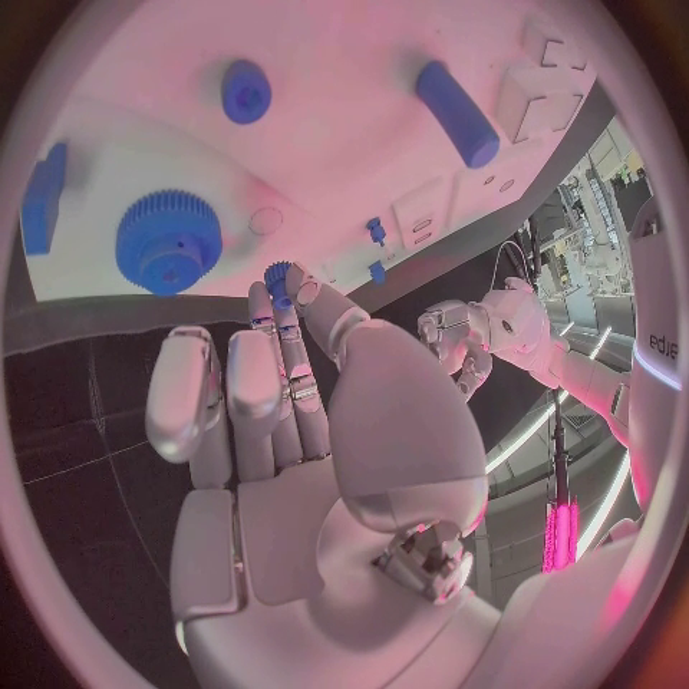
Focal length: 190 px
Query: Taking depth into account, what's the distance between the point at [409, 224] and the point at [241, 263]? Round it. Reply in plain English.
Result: Just about 16 cm.
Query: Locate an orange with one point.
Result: The camera can't see the orange from here.
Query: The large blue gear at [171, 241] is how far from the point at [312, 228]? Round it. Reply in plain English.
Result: About 10 cm.
